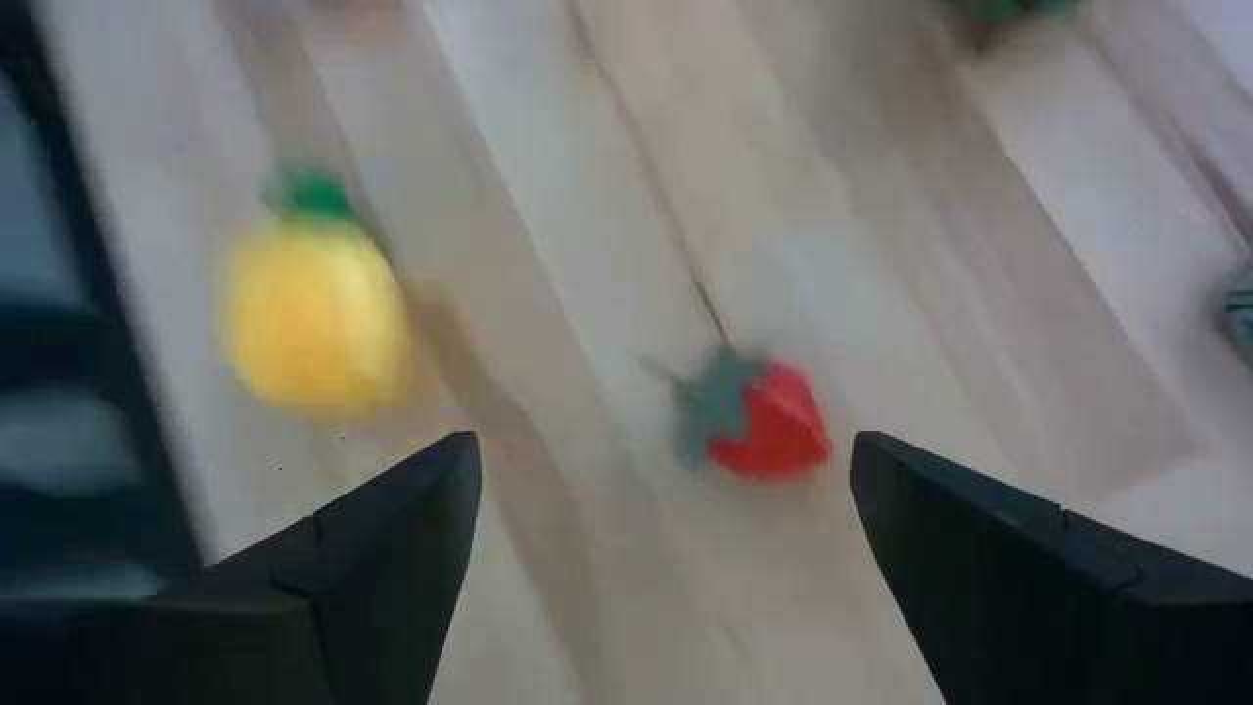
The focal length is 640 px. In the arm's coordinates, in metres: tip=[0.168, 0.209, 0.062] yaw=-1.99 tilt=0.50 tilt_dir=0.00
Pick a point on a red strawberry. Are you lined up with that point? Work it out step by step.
Red strawberry: at (774, 420)
Spot straight below the gripper: (710, 444)
Gap right in the picture ≈ 0.016 m
Gap up in the picture ≈ 0.006 m
Picture right, in the arm's axes = (cos(yaw), sin(yaw)) = (cos(-1.99), sin(-1.99)) = (-0.407, -0.913)
Picture up, in the arm's axes = (-sin(yaw), cos(yaw)) = (0.913, -0.407)
Move = gap right * picture right + gap up * picture up = 0.016 * (-0.407, -0.913) + 0.006 * (0.913, -0.407) = (-0.001, -0.017) m
Target = tip + move = (0.168, 0.209) + (-0.001, -0.017) = (0.167, 0.192) m
Distance to move = sqrt((-0.001)^2 + (-0.017)^2) = 0.017 m
Lined up (within 0.02 m)? 0.017 < 0.02, so yes
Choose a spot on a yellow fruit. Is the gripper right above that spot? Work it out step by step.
Yellow fruit: at (316, 316)
Spot straight below the gripper: (710, 444)
Gap right in the picture ≈ -0.101 m
Gap up in the picture ≈ 0.032 m
Picture right, in the arm's axes = (cos(yaw), sin(yaw)) = (cos(-1.99), sin(-1.99)) = (-0.407, -0.913)
Picture up, in the arm's axes = (-sin(yaw), cos(yaw)) = (0.913, -0.407)
Move = gap right * picture right + gap up * picture up = -0.101 * (-0.407, -0.913) + 0.032 * (0.913, -0.407) = (0.070, 0.079) m
Target = tip + move = (0.168, 0.209) + (0.070, 0.079) = (0.238, 0.288) m
Distance to move = sqrt(0.070^2 + 0.079^2) = 0.106 m
Lined up (within 0.02 m)? 0.106 >= 0.02, so no
